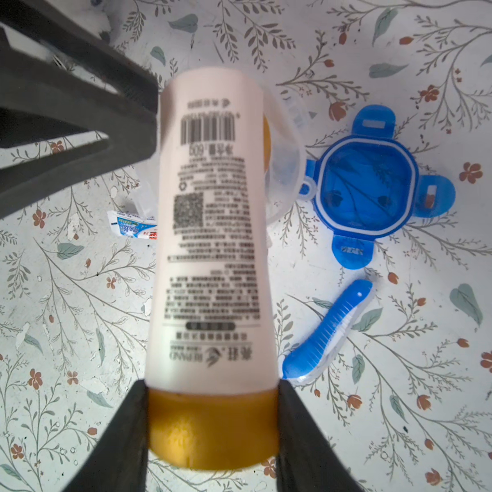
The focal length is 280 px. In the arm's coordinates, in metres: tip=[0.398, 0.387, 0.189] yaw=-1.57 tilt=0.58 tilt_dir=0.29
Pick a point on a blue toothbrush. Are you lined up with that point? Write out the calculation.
Blue toothbrush: at (306, 356)
Spot straight below the gripper: (213, 397)
Error right in the image ≈ 0.052 m
Error up in the image ≈ -0.027 m, ignoring height (the point only appears above the landing spot because of the viewpoint)
Image right, in the arm's axes = (cos(yaw), sin(yaw)) = (cos(-1.57), sin(-1.57)) = (0.001, -1.000)
Image up, in the arm's axes = (-sin(yaw), cos(yaw)) = (1.000, 0.001)
Move = error right · image right + error up · image up = 0.052 · (0.001, -1.000) + (-0.027) · (1.000, 0.001) = (-0.027, -0.052) m
Target = tip + move = (0.398, 0.387) + (-0.027, -0.052) = (0.371, 0.335) m
Length of the move = √((-0.027)² + (-0.052)²) = 0.059 m
Lined up (within 0.02 m)? 0.059 ≥ 0.02, so no
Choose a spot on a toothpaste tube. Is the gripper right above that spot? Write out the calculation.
Toothpaste tube: at (129, 224)
Spot straight below the gripper: (213, 397)
Error right in the image ≈ -0.112 m
Error up in the image ≈ 0.082 m
Image right, in the arm's axes = (cos(yaw), sin(yaw)) = (cos(-1.57), sin(-1.57)) = (0.001, -1.000)
Image up, in the arm's axes = (-sin(yaw), cos(yaw)) = (1.000, 0.001)
Move = error right · image right + error up · image up = -0.112 · (0.001, -1.000) + 0.082 · (1.000, 0.001) = (0.082, 0.112) m
Target = tip + move = (0.398, 0.387) + (0.082, 0.112) = (0.480, 0.499) m
Length of the move = √(0.082² + 0.112²) = 0.139 m
Lined up (within 0.02 m)? 0.139 ≥ 0.02, so no
